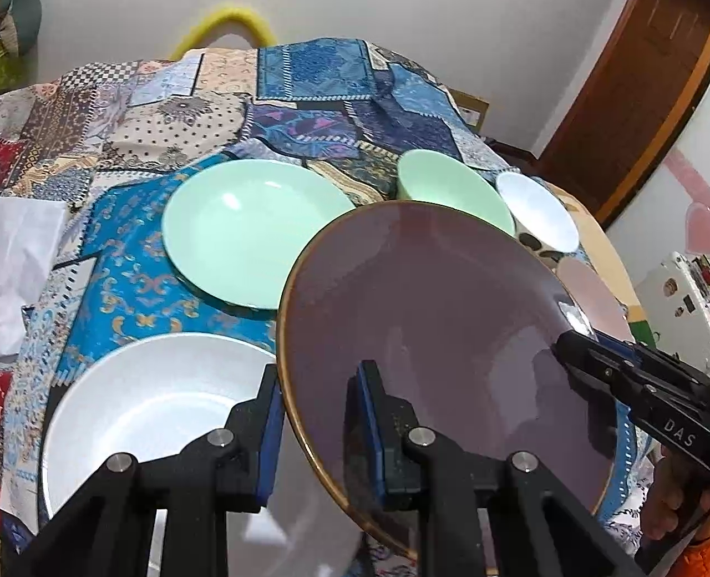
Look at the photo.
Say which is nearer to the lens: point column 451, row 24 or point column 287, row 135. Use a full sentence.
Between point column 287, row 135 and point column 451, row 24, the nearer to the camera turns out to be point column 287, row 135.
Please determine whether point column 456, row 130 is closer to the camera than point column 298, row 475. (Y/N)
N
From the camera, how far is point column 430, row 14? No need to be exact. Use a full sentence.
Point column 430, row 14 sits 123 cm from the camera.
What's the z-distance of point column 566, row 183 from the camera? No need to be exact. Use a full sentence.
Relative to the camera, point column 566, row 183 sits at a depth of 194 cm.
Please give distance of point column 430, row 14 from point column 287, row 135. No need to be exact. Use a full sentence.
The segment joining point column 430, row 14 and point column 287, row 135 has a length of 147 cm.
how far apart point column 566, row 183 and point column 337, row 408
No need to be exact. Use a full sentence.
The Euclidean distance from point column 566, row 183 to point column 337, row 408 measures 246 cm.
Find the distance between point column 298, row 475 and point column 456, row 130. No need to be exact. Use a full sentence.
The distance separating point column 298, row 475 and point column 456, row 130 is roughly 66 cm.
